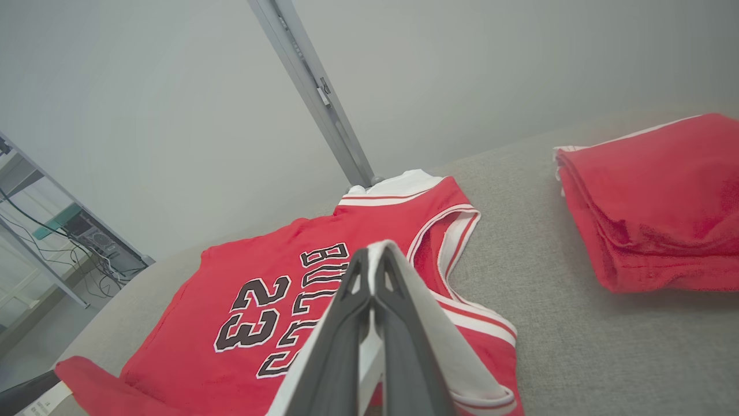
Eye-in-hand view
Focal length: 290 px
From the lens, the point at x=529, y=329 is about 18.3 cm away.
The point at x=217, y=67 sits 61.8 cm from the camera.
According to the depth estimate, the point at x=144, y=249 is 111.3 cm from the camera.
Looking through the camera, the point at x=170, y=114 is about 70.7 cm away.
